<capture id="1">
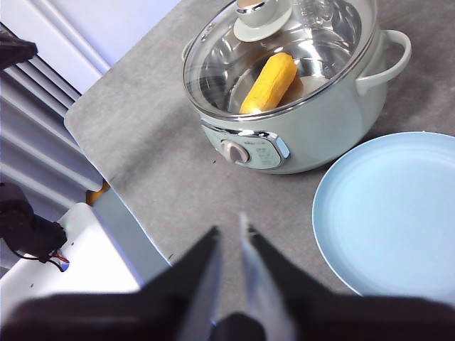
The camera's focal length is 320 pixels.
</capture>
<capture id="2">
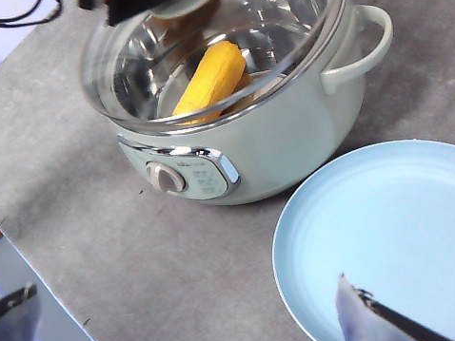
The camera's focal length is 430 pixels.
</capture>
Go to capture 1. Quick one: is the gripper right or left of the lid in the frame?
Left
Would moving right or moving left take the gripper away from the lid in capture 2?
Right
